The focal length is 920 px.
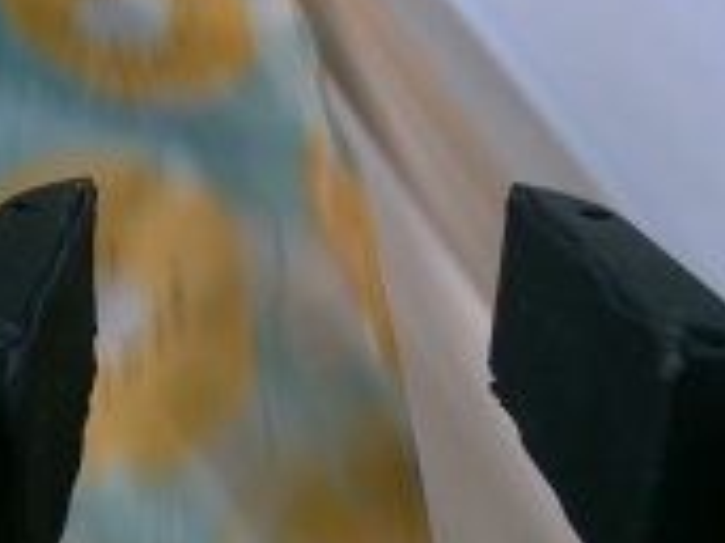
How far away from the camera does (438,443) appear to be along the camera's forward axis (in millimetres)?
163

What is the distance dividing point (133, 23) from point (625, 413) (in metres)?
0.137

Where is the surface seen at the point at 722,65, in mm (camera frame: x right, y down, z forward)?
(72, -42, 196)

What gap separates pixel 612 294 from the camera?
85 mm

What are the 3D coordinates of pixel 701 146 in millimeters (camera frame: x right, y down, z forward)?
(65, -25, 191)

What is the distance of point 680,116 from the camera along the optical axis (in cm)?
19.3

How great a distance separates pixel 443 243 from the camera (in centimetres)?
17.4

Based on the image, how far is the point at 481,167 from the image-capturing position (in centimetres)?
17.5

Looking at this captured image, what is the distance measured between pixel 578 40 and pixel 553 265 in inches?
4.58

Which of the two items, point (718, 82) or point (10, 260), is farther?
point (718, 82)

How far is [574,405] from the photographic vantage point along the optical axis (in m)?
0.090

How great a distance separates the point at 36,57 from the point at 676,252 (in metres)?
0.130

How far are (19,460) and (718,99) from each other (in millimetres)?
165

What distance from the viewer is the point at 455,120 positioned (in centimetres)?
17.7

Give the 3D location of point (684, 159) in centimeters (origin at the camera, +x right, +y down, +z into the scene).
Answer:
(6.1, -2.2, 19.0)

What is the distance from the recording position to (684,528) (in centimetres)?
8.0

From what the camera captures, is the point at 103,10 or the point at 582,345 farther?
the point at 103,10

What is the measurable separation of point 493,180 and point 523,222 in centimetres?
7.7

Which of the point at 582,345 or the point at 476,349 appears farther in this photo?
the point at 476,349

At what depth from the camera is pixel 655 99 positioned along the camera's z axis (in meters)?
0.194
